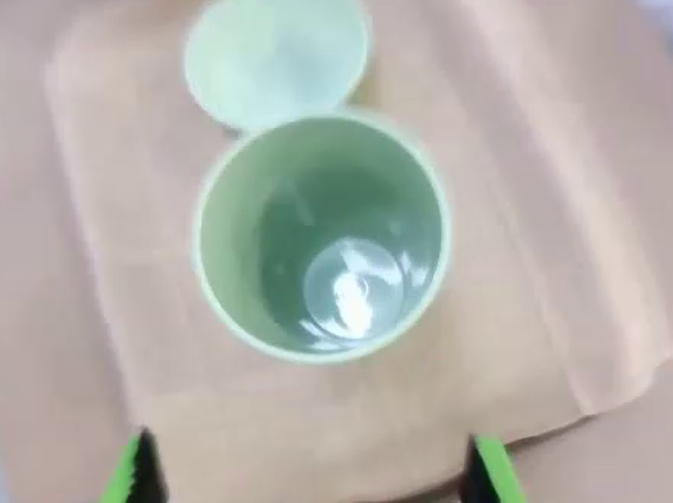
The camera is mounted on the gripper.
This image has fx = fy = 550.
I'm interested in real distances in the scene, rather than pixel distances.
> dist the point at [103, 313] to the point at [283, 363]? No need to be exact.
13 centimetres
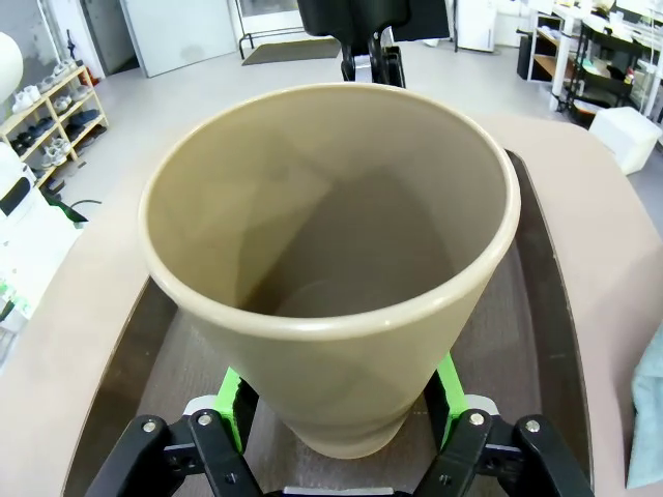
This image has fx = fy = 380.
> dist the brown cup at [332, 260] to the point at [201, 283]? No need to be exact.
6 centimetres
